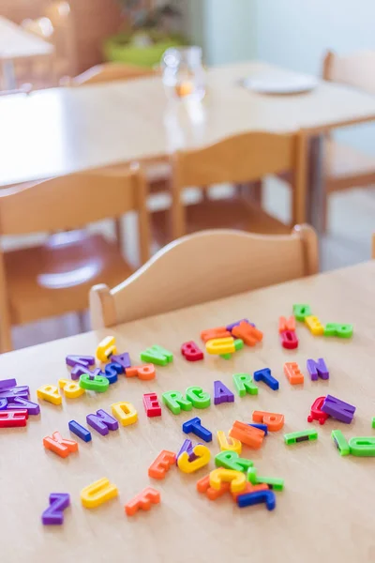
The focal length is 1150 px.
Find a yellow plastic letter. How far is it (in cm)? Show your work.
Position in the image: (97, 493)
Opposite edges: (82, 501), (114, 485)
Size in pixels = √((114 − 82)² + (501 − 485)²) = 36 px
Physical size ≈ 3.4 cm
Depth = focal length × physical size / size in pixels = 1150 × 3.4 / 36 = 108.6 cm
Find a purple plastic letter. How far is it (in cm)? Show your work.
Position in the image: (338, 409)
Opposite edges: (324, 402), (352, 417)
Size in pixels = √((352 − 324)² + (417 − 402)²) = 32 px
Physical size ≈ 3.2 cm
Depth = focal length × physical size / size in pixels = 1150 × 3.2 / 32 = 115.0 cm
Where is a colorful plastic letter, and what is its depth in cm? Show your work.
Position in the image: (265, 479)
Opposite edges: (247, 474), (283, 486)
Size in pixels = √((283 − 247)² + (486 − 474)²) = 38 px
Physical size ≈ 3.5 cm
Depth = focal length × physical size / size in pixels = 1150 × 3.5 / 38 = 105.9 cm
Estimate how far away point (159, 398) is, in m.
1.18
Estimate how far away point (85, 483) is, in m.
1.09
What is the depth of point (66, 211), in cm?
163.3
